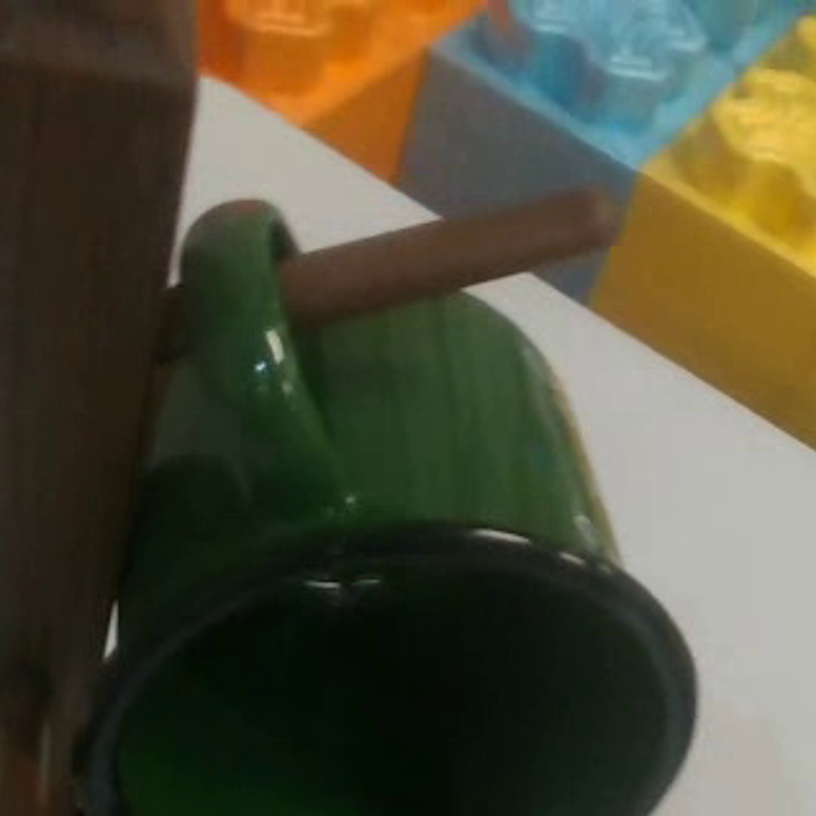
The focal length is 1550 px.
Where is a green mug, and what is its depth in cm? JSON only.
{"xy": [396, 655], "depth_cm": 27.8}
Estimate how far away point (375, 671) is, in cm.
27.8
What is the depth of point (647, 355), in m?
0.670
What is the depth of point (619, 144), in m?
0.944
